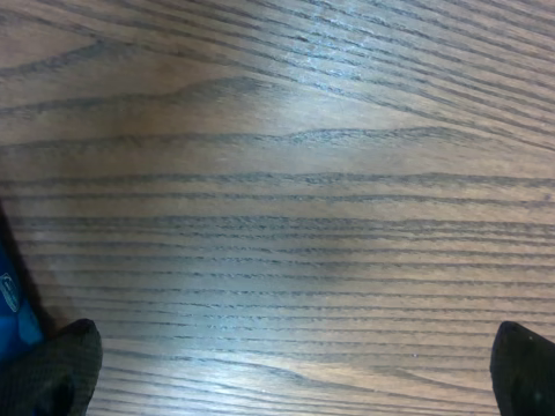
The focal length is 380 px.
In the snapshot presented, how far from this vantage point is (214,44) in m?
0.133

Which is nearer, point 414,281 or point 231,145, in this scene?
point 231,145

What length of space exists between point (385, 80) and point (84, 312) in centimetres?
15.5

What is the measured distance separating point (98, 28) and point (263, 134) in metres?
0.066

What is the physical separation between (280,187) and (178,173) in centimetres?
4.0

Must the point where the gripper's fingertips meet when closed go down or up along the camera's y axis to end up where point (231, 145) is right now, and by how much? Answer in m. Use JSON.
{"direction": "up", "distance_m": 0.058}

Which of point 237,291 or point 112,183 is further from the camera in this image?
point 237,291

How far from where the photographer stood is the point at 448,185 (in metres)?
0.158

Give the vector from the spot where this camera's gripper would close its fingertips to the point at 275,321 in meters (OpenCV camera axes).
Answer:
(-0.003, 0.018, 0.077)

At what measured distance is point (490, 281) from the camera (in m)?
0.176

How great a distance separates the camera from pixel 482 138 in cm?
15.3

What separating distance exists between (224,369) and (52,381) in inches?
4.46

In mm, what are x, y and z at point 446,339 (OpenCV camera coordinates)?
(85, 66, 185)

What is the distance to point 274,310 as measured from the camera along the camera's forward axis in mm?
170

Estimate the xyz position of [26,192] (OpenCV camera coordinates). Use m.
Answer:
(-0.094, -0.006, 0.143)

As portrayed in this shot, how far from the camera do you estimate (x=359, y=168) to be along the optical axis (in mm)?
152

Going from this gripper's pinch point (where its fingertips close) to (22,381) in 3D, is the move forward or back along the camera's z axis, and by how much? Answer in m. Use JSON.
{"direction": "back", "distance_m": 0.028}

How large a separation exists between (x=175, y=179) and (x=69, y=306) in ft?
0.235

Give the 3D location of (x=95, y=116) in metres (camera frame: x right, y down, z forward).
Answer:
(-0.065, -0.033, 0.137)

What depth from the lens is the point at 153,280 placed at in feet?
0.523

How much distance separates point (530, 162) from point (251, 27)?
0.130 m

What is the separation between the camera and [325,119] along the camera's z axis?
0.475 feet

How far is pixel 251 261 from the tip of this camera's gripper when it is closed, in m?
0.068

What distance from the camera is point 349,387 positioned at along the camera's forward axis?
18.9cm

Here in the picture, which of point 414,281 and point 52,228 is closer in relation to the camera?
point 52,228
